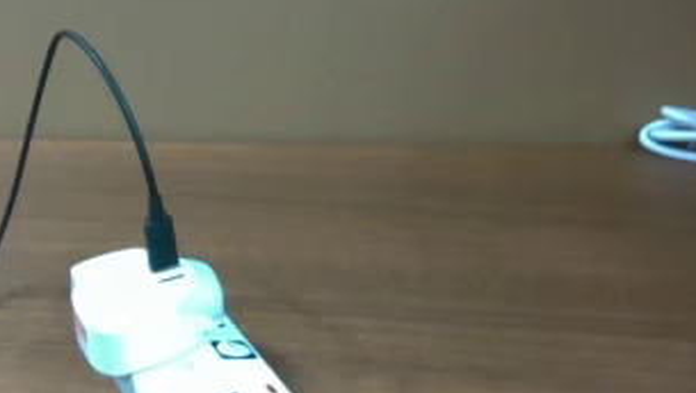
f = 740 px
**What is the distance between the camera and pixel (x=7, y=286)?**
Its depth is about 42.3 cm.

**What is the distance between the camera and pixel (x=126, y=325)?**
Its depth is about 32.1 cm.

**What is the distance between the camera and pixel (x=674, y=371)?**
Its depth is about 41.6 cm.

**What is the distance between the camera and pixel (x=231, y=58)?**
Its depth is about 61.0 cm.

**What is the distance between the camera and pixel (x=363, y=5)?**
Its depth is about 60.1 cm.

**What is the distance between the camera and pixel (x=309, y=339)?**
Its depth is about 41.0 cm.

